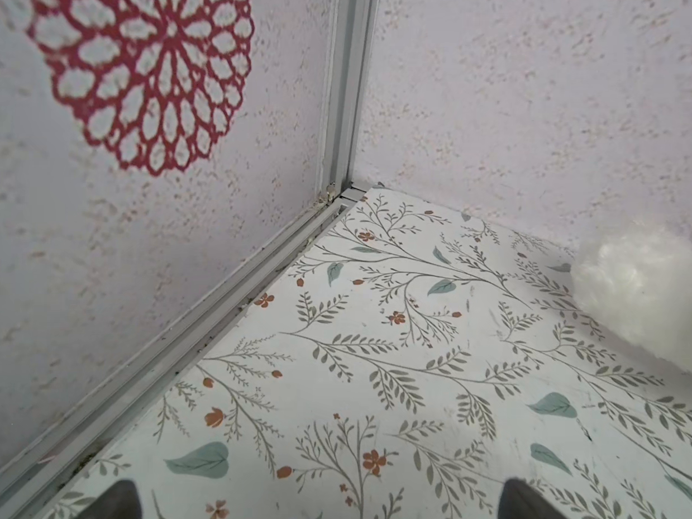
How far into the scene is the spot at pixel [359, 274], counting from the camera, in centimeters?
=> 33.2cm.
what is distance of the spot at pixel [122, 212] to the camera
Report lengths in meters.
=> 0.251m.
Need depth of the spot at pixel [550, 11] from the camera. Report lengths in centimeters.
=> 36.5cm.
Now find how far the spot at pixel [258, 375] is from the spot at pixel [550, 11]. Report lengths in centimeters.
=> 39.1cm.
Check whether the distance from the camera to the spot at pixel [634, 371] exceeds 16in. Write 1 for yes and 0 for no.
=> 0
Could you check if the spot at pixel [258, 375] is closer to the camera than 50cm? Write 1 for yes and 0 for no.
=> 1
